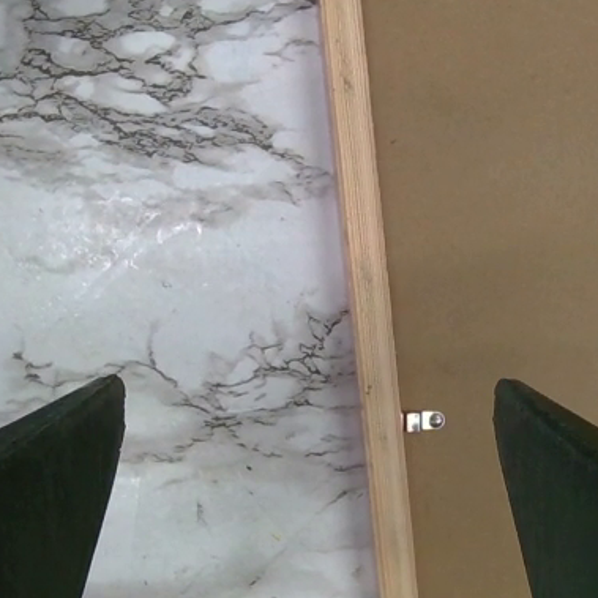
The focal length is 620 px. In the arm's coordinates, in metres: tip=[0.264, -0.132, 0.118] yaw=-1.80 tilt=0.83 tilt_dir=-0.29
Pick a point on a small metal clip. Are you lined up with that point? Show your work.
Small metal clip: at (423, 418)
Where the gripper would land if lowered straight down: (300, 350)
Error right in the picture ≈ 0.049 m
Error up in the picture ≈ -0.026 m
Picture right, in the arm's axes = (cos(yaw), sin(yaw)) = (cos(-1.80), sin(-1.80)) = (-0.227, -0.974)
Picture up, in the arm's axes = (-sin(yaw), cos(yaw)) = (0.974, -0.227)
Move = error right × picture right + error up × picture up = 0.049 × (-0.227, -0.974) + (-0.026) × (0.974, -0.227) = (-0.036, -0.042) m
Target = tip + move = (0.264, -0.132) + (-0.036, -0.042) = (0.228, -0.174) m
Distance to move = √((-0.036)² + (-0.042)²) = 0.055 m
Lined up (within 0.02 m)? 0.055 ≥ 0.02, so no
